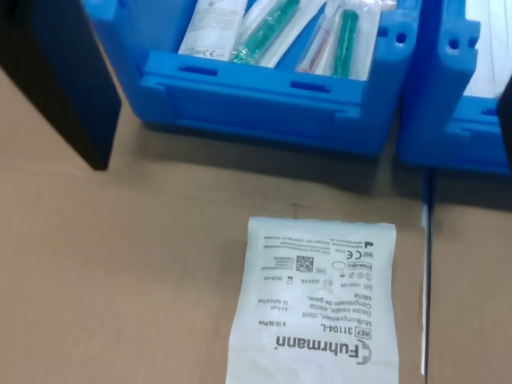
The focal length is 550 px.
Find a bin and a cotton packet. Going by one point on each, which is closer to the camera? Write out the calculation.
Bin: at (259, 101), depth ≈ 28.3 cm
Cotton packet: at (314, 303), depth ≈ 24.9 cm
Depths: 24.9 < 28.3
Closer: cotton packet
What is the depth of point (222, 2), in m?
0.362
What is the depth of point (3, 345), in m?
0.260
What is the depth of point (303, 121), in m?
0.292
